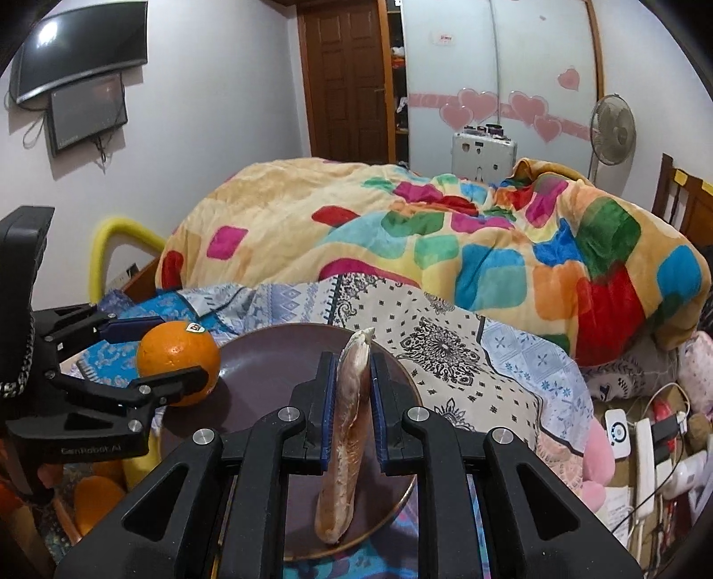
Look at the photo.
Camera distance of the spot at pixel (464, 82) (metres)? Return JSON.
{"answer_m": 1.267}
Which of these two is further from the camera: the spot at pixel (326, 107), the spot at pixel (288, 394)? Return JSON.
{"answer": "spot at pixel (326, 107)"}
Is the spot at pixel (134, 172) less than 2.3 metres from the camera? Return JSON.
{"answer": true}
The spot at pixel (502, 239) or the spot at pixel (575, 396), farther from camera? Return JSON.
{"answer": "spot at pixel (502, 239)"}
how far away is the spot at pixel (453, 239) from the camera in this shot
Use metres. Return JSON.
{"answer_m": 0.449}
